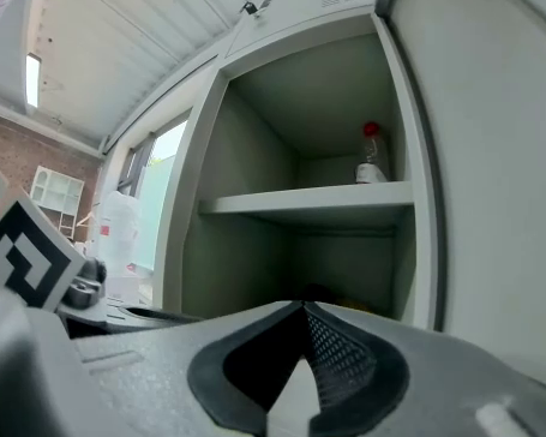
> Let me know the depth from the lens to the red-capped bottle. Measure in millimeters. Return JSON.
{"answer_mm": 332}
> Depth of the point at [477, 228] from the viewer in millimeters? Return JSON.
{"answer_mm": 51}
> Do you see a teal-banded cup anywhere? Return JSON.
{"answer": false}
